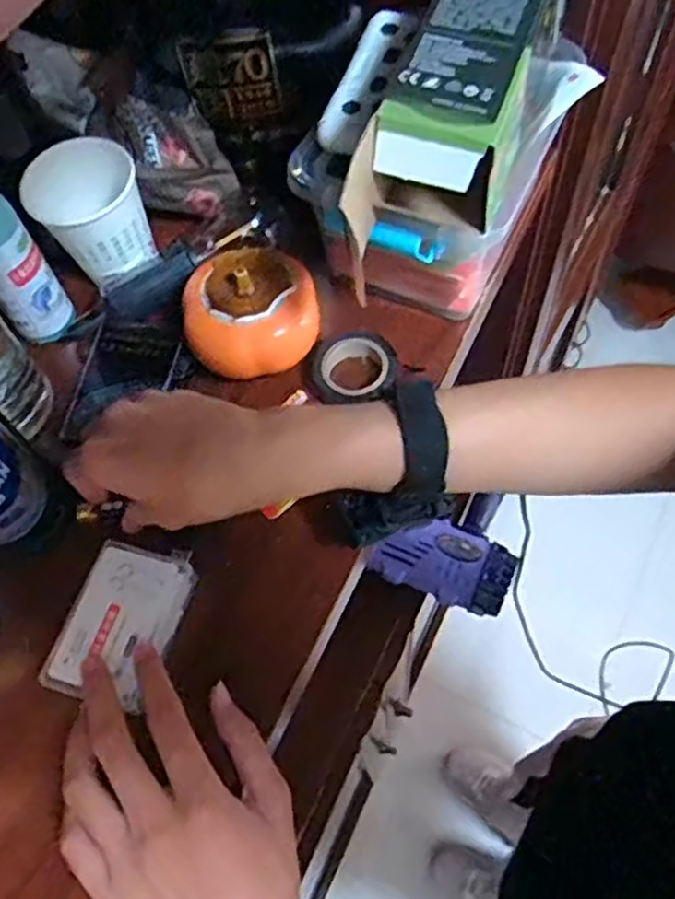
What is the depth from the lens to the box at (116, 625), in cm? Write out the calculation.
Edge pixels: (143, 548), (75, 697)
Real size across the view ≈ 9.2 cm
Apparent size = √((143 − 75)² + (697 − 548)²) = 164 px
Focal length ≈ 710 px
Depth = focal length × real size / apparent size = 710 × 9.2 / 164 = 39.8 cm
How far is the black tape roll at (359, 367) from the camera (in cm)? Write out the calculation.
Edge pixels: (308, 367), (399, 367)
Real size across the view ≈ 6.2 cm
Apparent size = 399 − 308 = 91 px
Depth = focal length × real size / apparent size = 710 × 6.2 / 91 = 48.4 cm
